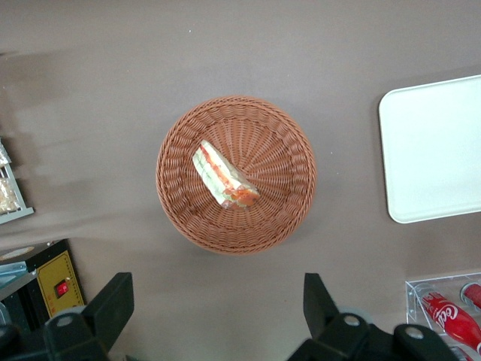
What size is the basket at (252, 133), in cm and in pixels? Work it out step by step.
Physical size ≈ 29.3 cm
Edge pixels: (156, 175), (316, 175)
Apparent size = 316 - 156 = 160 px
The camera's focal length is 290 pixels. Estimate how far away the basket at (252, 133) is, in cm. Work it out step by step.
Depth = focal length · physical size / apparent size = 290 · 29.3 / 160 = 53.1 cm
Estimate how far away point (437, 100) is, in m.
0.556
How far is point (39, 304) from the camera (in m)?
0.515
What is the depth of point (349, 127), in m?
0.571
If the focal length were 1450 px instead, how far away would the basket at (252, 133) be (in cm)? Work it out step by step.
Depth = focal length · physical size / apparent size = 1450 · 29.3 / 160 = 265.5 cm
